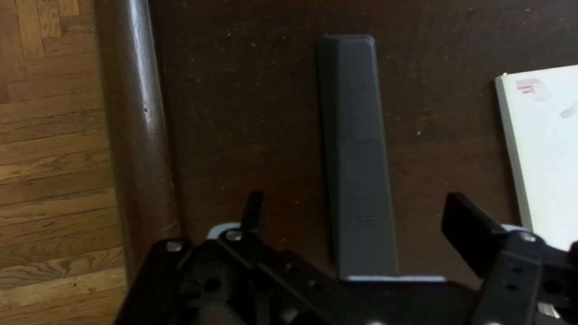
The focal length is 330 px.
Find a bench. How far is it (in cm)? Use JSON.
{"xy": [249, 112], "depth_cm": 24.9}
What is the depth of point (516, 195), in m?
0.265
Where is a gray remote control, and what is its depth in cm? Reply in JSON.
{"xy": [359, 135], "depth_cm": 23.5}
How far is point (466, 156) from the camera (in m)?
0.263
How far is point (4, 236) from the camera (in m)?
0.850
